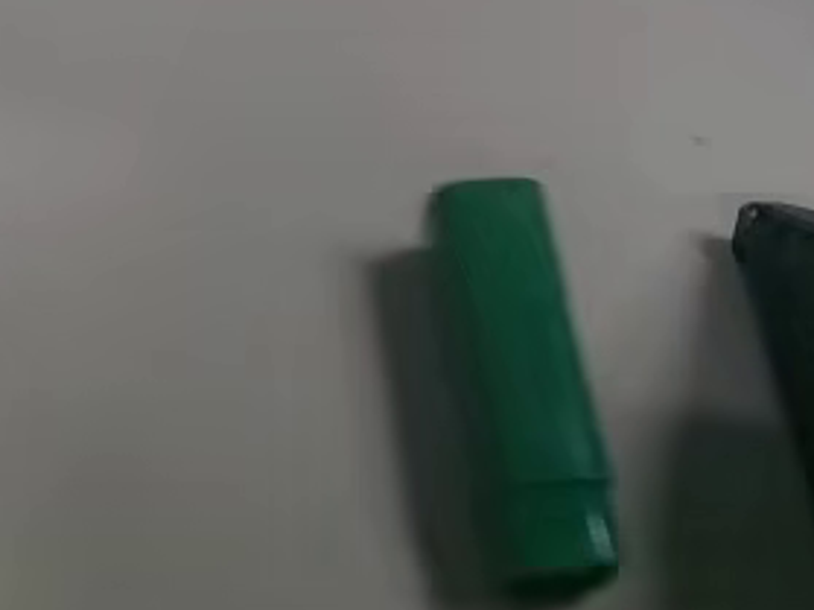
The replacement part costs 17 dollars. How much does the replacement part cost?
17 dollars
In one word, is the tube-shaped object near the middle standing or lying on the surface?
Lying
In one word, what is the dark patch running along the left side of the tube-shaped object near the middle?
Shadow
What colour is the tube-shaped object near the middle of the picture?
Green
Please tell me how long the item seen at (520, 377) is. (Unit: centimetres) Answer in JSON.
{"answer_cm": 3.4}
